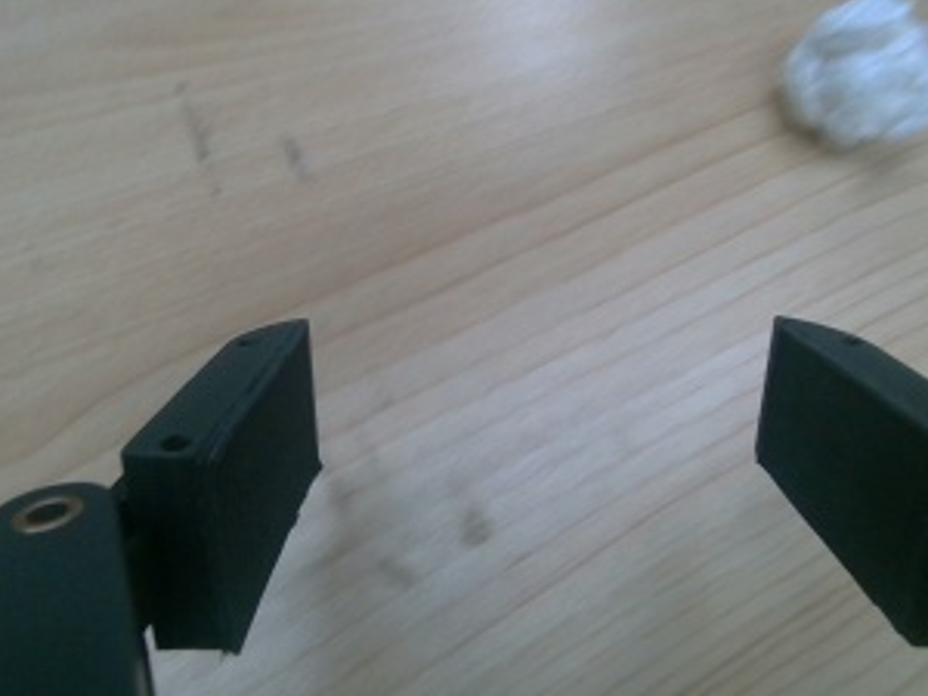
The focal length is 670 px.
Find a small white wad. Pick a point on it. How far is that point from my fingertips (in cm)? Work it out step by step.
Where the fingertips would meet: pixel (527, 369), depth ≈ 11.4 cm
Small white wad: pixel (870, 81), depth ≈ 16.1 cm
Forward = object depth - fingertip depth = 16.1 - 11.4 = 4.7 cm
Right of the fingertips ≈ 8.7 cm
Down from the fingertips ≈ -6.6 cm
Total distance = √(forward² + right² + down²) = √(4.7² + 8.7² + (-6.6)²) = 11.9 cm
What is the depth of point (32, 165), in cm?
16.6
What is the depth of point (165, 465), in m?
0.065
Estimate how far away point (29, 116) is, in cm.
17.4
